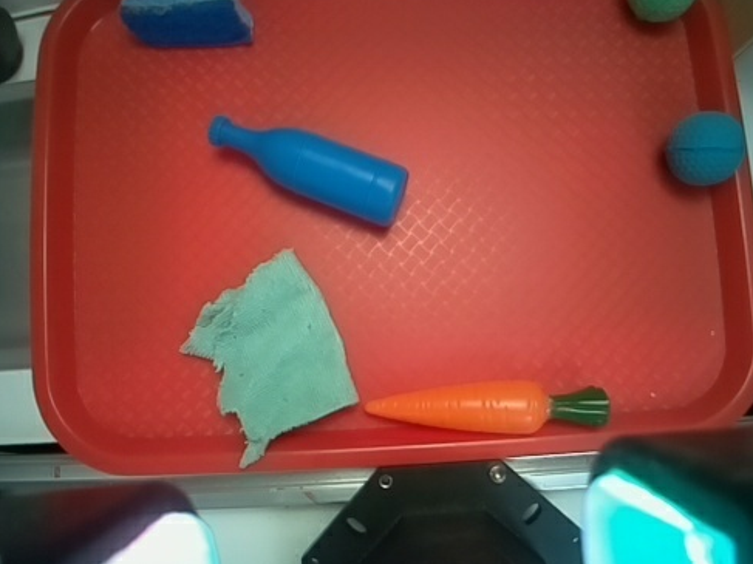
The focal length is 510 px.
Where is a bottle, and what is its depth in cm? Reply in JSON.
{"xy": [314, 170], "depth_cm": 27.7}
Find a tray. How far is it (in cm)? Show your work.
Location: (555, 263)
Edge pixels: (33, 219), (752, 199)
Apparent size = √((752 - 33)² + (219 - 199)²) = 719 px
Actual size ≈ 41.7 cm
Distance from the camera = focal length · actual size / apparent size = 510 · 41.7 / 719 = 29.6 cm
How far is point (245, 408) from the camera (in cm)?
27.8
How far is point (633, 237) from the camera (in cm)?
29.9
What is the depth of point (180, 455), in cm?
27.6
